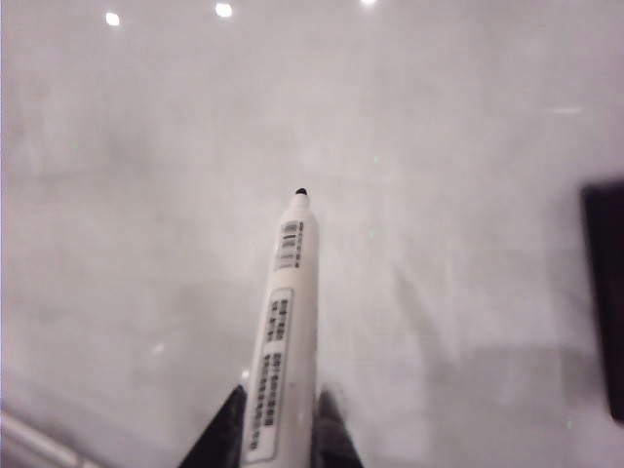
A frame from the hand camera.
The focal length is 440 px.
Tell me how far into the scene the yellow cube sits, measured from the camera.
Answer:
I can't see the yellow cube here.
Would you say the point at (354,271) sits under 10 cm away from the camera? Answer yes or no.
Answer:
No
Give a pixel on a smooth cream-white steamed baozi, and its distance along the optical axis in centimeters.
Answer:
I don't see any smooth cream-white steamed baozi in this image.
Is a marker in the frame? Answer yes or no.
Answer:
Yes
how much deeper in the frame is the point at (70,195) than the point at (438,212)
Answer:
17.2 cm
